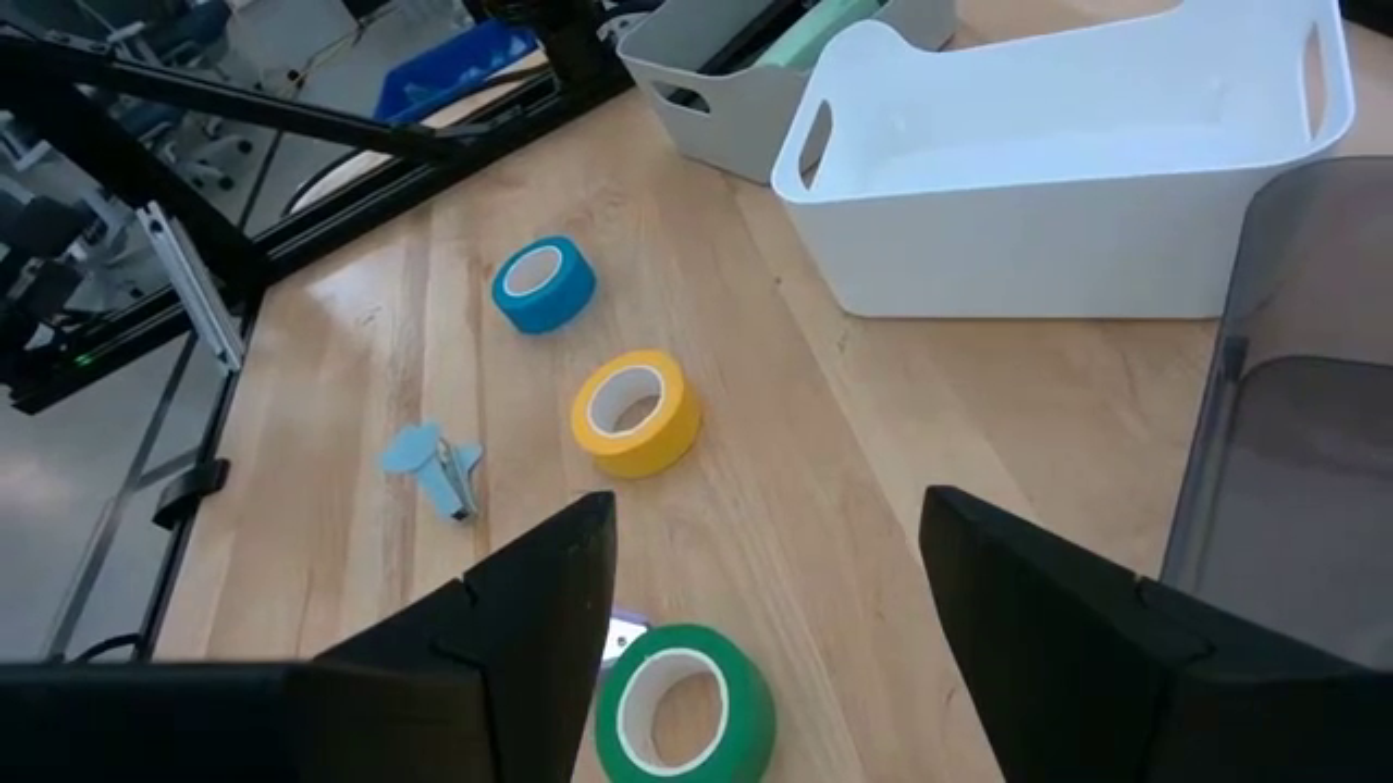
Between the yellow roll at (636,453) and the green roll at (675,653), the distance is 10 cm.
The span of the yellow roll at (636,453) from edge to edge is 6 cm.
